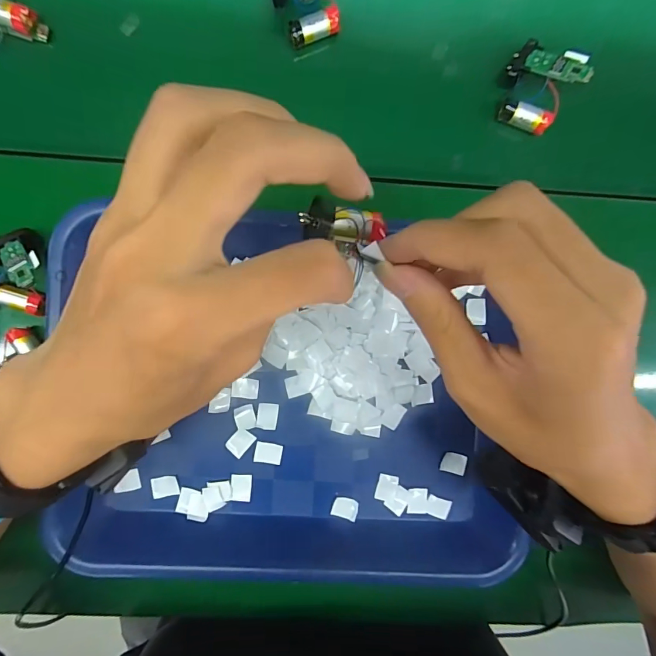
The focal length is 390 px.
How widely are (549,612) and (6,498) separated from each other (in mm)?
397

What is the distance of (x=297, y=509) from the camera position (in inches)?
11.82

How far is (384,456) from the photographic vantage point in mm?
303

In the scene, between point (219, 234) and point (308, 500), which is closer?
point (219, 234)

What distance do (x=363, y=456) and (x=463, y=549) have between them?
99 millimetres

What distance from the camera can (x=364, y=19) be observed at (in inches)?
11.71

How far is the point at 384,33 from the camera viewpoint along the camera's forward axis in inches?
11.84

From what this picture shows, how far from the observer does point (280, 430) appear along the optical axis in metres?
0.294

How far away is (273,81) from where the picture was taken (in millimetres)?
299

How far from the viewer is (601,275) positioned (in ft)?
0.432

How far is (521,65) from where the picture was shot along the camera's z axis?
0.292 meters

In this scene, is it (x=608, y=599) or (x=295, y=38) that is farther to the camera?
(x=608, y=599)

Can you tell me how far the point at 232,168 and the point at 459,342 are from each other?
0.348 feet

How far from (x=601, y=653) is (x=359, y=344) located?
43.4 cm

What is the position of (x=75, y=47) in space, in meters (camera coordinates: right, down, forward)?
(-0.184, -0.203, 0.278)

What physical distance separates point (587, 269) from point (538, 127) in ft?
0.738

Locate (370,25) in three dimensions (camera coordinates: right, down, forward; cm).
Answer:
(3.0, -22.6, 29.9)

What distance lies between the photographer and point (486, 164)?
0.313 metres

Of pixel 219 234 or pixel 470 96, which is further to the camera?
pixel 470 96

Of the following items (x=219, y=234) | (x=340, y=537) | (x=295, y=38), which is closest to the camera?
(x=219, y=234)

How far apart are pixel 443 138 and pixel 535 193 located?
201 mm

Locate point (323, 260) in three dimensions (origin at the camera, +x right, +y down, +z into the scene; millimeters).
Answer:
(-2, -19, 110)

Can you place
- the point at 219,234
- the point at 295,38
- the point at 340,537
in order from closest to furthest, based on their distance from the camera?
the point at 219,234 → the point at 295,38 → the point at 340,537
